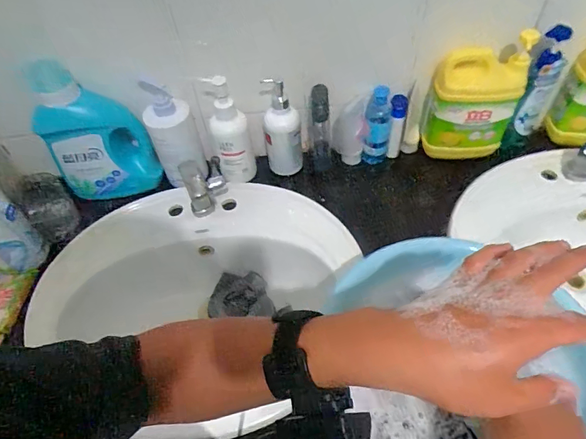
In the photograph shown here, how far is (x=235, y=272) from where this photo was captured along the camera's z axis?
79.9cm

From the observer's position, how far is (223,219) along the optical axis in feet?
2.557

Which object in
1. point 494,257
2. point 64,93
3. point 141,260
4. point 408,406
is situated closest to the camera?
point 494,257

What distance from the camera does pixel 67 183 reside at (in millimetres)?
791

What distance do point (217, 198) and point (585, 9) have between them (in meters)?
0.724

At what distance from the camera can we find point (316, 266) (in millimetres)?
781

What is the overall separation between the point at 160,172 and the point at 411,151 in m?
0.506

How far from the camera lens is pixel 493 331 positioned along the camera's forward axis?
0.836ft

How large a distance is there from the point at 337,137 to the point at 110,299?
531mm

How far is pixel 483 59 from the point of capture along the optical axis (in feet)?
2.227

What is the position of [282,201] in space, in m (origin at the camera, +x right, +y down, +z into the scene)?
(-0.021, -0.036, 0.800)

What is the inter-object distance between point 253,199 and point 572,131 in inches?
24.86

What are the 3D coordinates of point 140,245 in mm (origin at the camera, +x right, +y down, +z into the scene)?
(-276, 47, 750)

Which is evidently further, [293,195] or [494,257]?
[293,195]

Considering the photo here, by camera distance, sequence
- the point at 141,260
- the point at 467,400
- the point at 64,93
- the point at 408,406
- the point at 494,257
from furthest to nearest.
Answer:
the point at 141,260
the point at 64,93
the point at 408,406
the point at 494,257
the point at 467,400

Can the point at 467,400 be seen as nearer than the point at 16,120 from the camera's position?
Yes

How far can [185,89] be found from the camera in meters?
0.749

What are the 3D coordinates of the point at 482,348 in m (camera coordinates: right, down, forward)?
(0.116, 0.079, 0.253)

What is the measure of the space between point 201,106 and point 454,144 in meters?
0.480

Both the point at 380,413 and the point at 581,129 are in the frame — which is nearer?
the point at 380,413

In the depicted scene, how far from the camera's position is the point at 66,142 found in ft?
2.310

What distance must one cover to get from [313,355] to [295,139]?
54.8 cm

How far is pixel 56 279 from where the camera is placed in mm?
731
